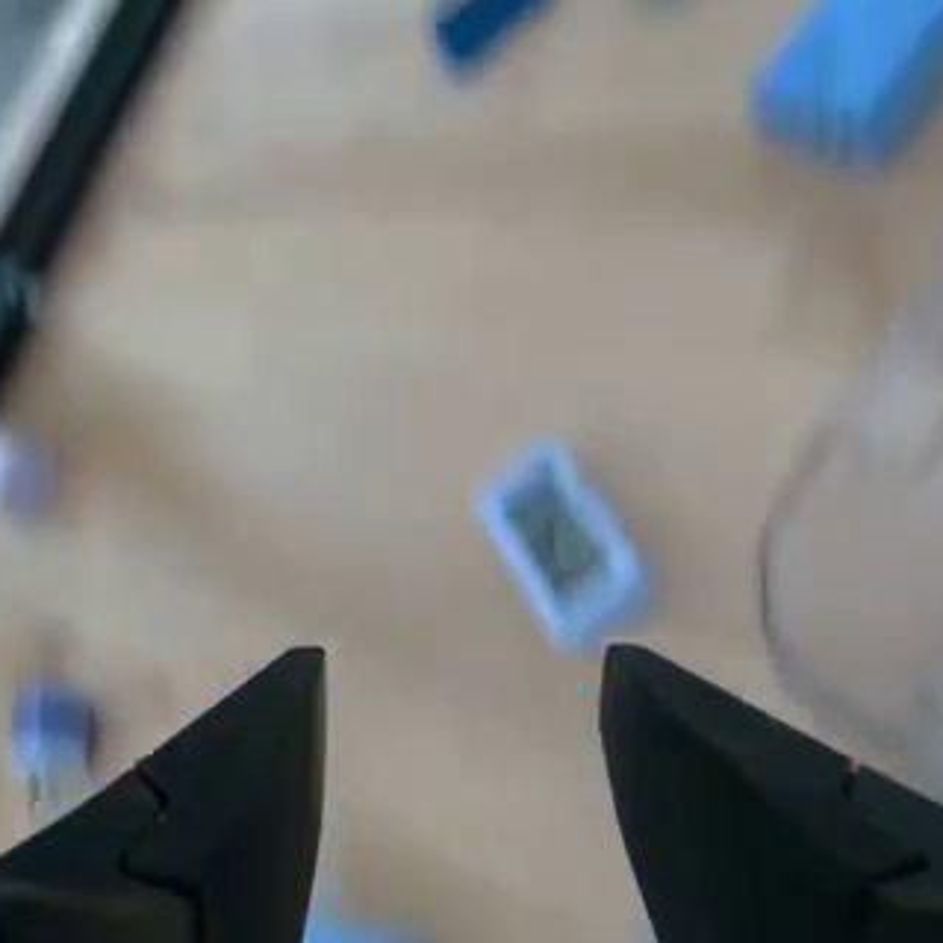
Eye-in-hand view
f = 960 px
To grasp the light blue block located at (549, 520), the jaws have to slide right.
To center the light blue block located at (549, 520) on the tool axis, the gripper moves 0.04m to the right and 0.05m down.
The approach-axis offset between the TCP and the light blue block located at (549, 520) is 0.20m.
